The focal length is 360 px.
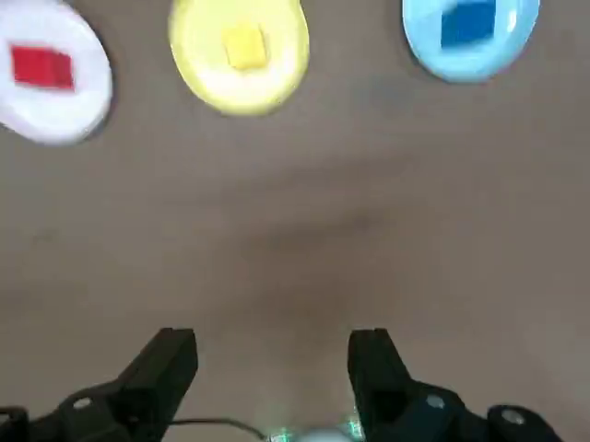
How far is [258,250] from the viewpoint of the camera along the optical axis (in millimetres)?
583

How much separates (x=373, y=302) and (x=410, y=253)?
10.6 cm

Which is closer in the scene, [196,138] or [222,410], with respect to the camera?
[196,138]

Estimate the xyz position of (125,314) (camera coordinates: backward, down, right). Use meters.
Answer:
(-0.606, 0.154, -0.294)

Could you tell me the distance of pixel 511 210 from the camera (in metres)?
0.580

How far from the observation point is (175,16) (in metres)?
0.474

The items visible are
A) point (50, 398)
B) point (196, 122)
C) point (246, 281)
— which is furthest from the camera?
point (50, 398)

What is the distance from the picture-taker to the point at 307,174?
0.550m

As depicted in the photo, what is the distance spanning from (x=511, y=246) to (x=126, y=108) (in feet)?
2.124

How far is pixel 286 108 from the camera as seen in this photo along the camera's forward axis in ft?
1.707

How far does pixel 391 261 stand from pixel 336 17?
0.378m

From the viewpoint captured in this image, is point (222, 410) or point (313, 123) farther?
point (222, 410)

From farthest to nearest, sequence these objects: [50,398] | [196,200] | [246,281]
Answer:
[50,398]
[246,281]
[196,200]

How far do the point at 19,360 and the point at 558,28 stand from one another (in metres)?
1.013

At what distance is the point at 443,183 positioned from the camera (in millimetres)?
562

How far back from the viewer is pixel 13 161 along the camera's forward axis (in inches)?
20.71

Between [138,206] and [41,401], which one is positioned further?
[41,401]

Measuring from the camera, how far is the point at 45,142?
0.519 meters

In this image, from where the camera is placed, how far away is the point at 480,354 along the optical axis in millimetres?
661

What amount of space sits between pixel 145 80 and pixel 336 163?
301 mm

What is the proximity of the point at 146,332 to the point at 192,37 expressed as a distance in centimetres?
48.1

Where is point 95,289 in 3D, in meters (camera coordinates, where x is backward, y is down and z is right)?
(-0.590, 0.108, -0.338)

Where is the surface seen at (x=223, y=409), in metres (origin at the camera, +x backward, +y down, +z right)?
(-0.674, 0.351, -0.141)
